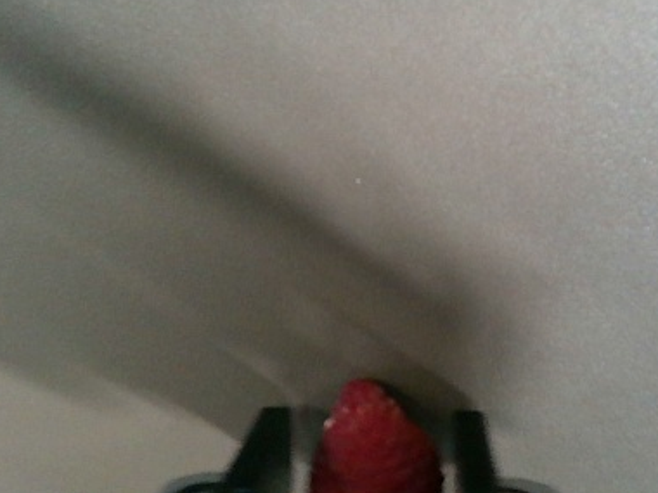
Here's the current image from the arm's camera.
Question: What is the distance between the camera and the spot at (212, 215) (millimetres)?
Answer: 145 mm.

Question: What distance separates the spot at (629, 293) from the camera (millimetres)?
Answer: 135 mm.

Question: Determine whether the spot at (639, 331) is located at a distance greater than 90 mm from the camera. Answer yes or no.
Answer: Yes.

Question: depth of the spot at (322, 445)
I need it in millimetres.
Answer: 148 mm.

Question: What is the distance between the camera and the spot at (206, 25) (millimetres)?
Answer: 129 mm.

